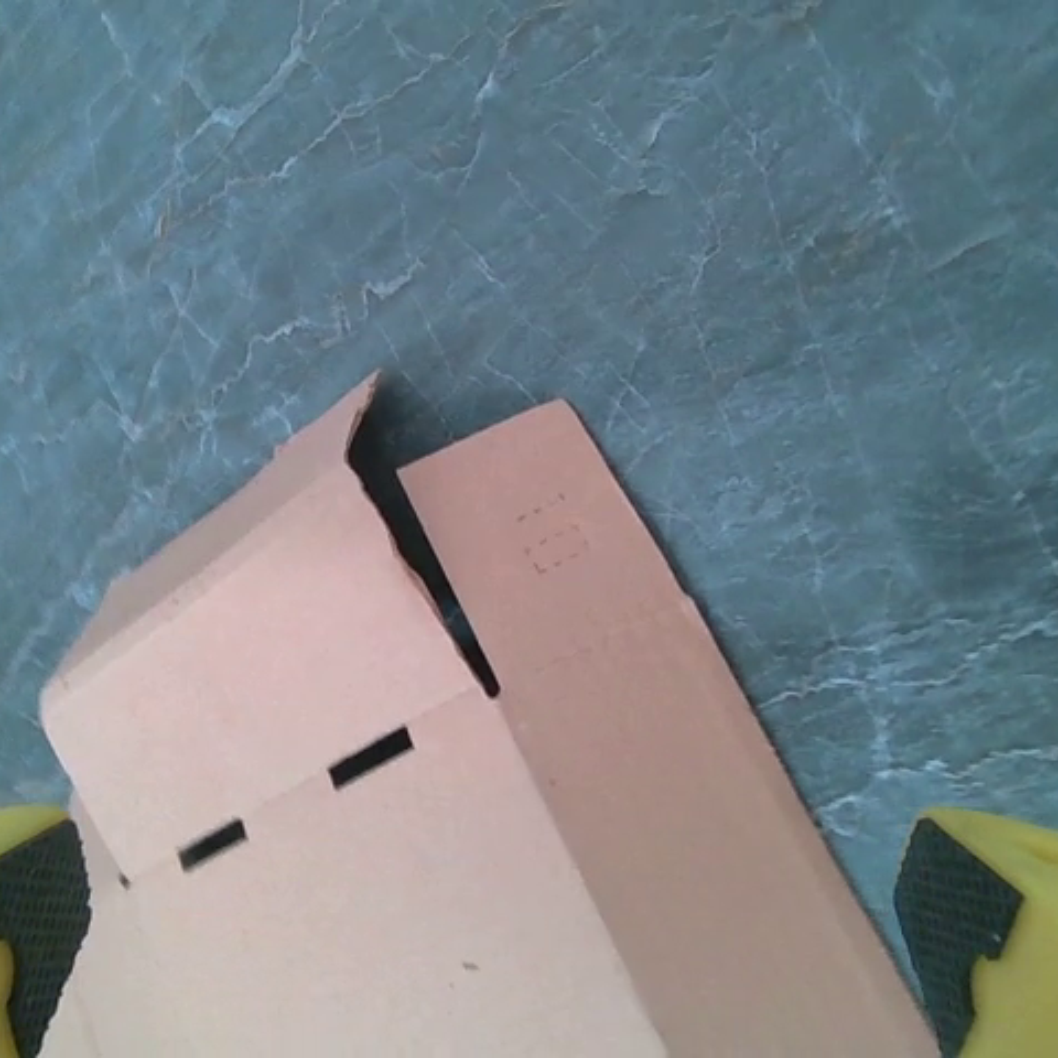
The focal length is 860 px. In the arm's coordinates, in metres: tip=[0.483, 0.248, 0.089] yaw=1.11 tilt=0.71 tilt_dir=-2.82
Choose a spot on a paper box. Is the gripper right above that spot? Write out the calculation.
Paper box: at (358, 854)
Where the gripper would land: (675, 739)
Offset right in the image ≈ -0.058 m
Offset up in the image ≈ -0.025 m
Image right, in the arm's axes = (cos(yaw), sin(yaw)) = (cos(1.11), sin(1.11)) = (0.445, 0.896)
Image up, in the arm's axes = (-sin(yaw), cos(yaw)) = (-0.896, 0.445)
Move = offset right · image right + offset up · image up = -0.058 · (0.445, 0.896) + (-0.025) · (-0.896, 0.445) = (-0.003, -0.063) m
Goal = tip + move = (0.483, 0.248) + (-0.003, -0.063) = (0.480, 0.185) m
Distance to move = √((-0.003)² + (-0.063)²) = 0.063 m
Lined up (within 0.02 m)? 0.063 ≥ 0.02, so no
